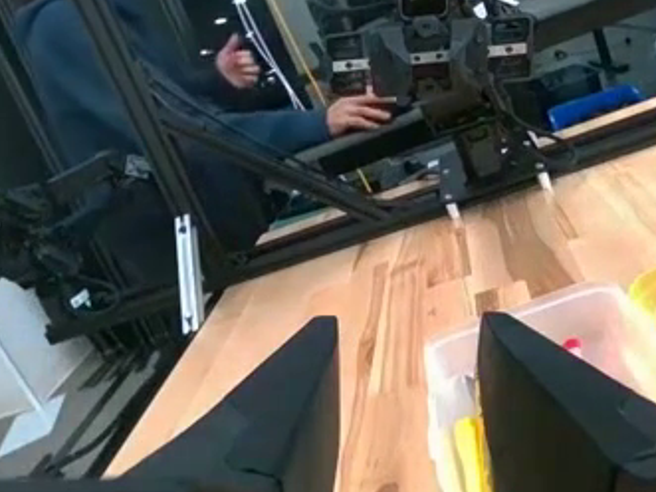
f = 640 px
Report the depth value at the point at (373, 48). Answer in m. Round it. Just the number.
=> 0.57
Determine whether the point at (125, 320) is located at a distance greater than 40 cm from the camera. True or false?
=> true
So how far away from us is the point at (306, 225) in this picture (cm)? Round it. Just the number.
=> 92
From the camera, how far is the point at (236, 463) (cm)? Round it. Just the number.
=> 6
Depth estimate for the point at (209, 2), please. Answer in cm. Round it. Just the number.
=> 373
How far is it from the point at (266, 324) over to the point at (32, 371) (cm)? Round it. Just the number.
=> 307
